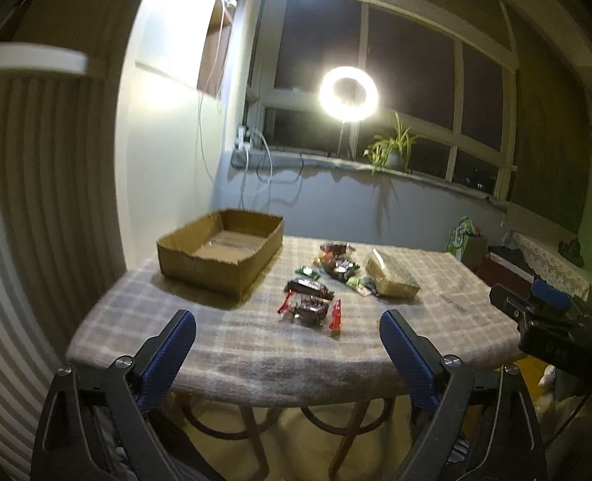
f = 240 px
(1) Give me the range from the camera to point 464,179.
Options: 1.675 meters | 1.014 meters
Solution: 1.675 meters
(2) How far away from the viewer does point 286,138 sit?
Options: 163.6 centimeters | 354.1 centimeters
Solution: 163.6 centimeters
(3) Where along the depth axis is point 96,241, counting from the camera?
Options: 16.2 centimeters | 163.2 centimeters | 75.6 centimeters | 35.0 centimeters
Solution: 35.0 centimeters
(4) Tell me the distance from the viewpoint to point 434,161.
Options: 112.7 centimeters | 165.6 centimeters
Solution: 165.6 centimeters
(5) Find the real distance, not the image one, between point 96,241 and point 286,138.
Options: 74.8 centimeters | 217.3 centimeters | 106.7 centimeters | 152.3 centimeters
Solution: 152.3 centimeters
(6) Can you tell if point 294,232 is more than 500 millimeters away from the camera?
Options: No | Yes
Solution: Yes
